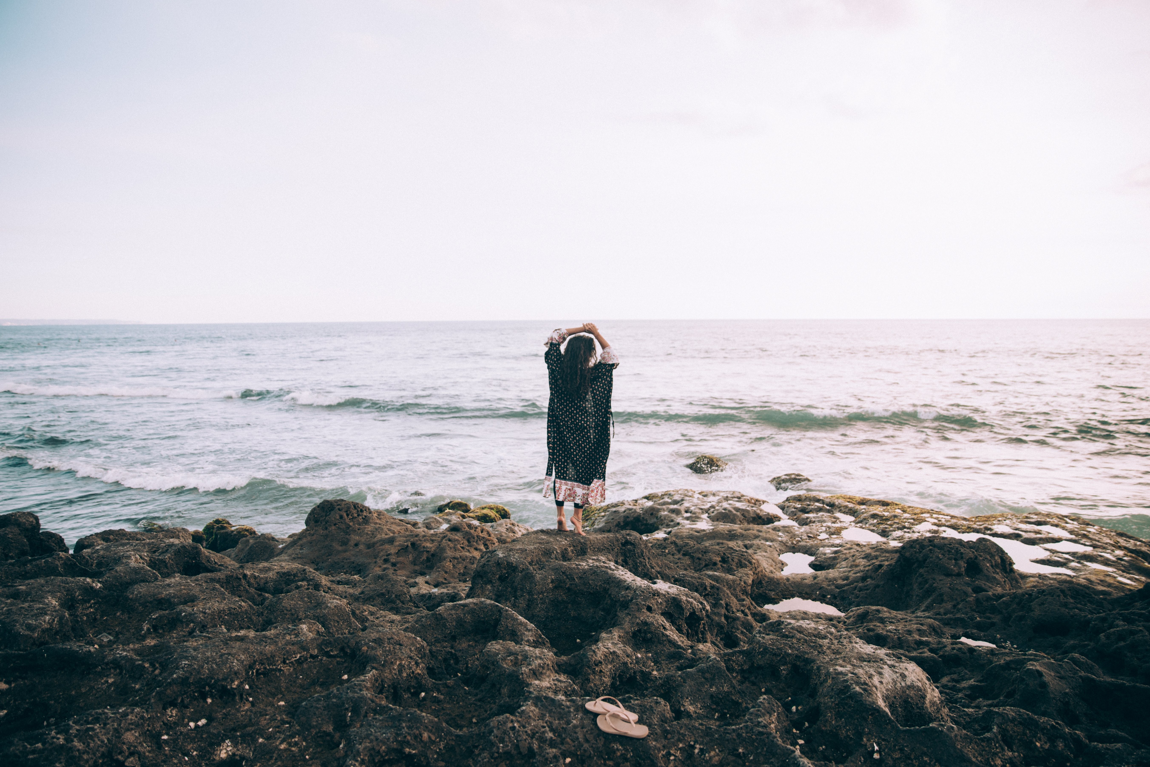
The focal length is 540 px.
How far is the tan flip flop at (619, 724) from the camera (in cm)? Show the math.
Edge pixels: (596, 720), (648, 729)
Physical size ≈ 22.7 cm
Size in pixels = √((648 − 596)² + (729 − 720)²) = 53 px
Depth = focal length × physical size / size in pixels = 540 × 22.7 / 53 = 231.3 cm
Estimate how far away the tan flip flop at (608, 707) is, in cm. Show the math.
Edge pixels: (585, 704), (638, 717)
Physical size ≈ 24.6 cm
Size in pixels = √((638 − 585)² + (717 − 704)²) = 55 px
Depth = focal length × physical size / size in pixels = 540 × 24.6 / 55 = 241.5 cm
